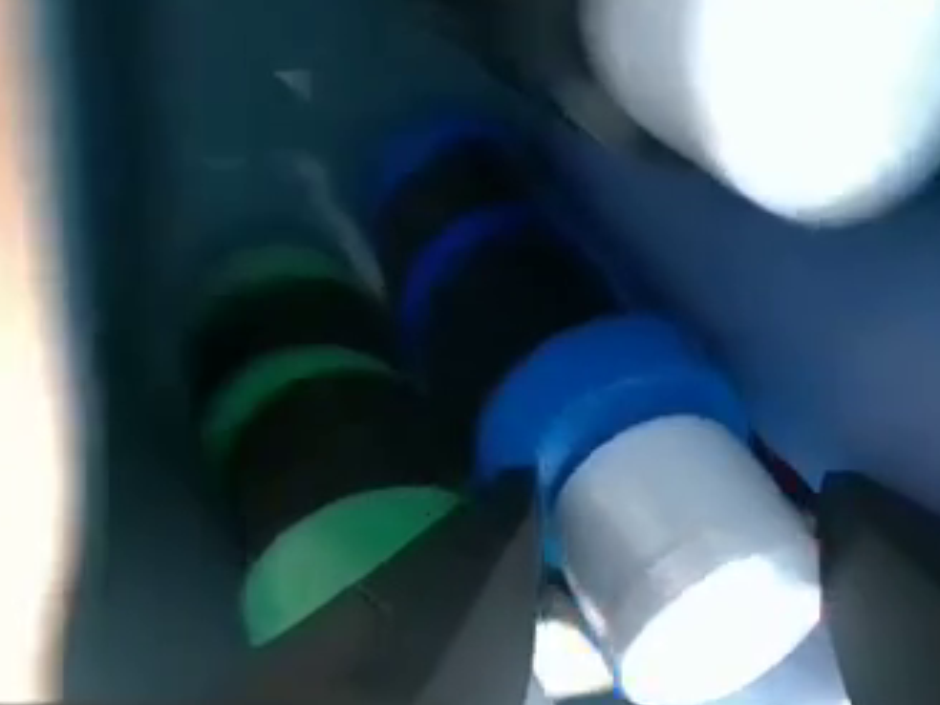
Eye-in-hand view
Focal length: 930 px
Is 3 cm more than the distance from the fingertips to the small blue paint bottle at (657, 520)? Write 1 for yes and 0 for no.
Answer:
1
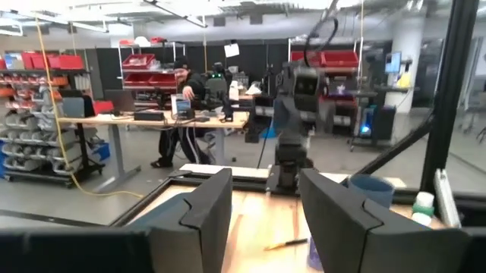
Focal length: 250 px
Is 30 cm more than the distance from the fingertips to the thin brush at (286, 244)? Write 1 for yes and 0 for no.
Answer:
0
